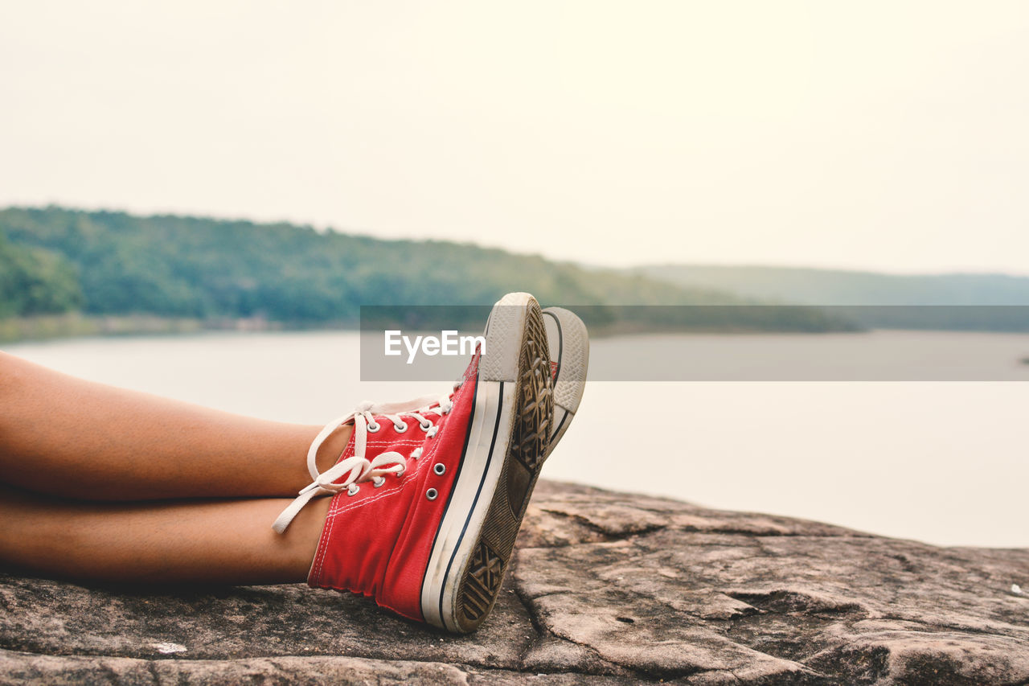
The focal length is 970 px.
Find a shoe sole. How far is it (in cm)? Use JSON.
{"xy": [493, 470], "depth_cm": 71.0}
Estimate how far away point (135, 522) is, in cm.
72.3
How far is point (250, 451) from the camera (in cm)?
74.4
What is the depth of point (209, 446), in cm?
73.1
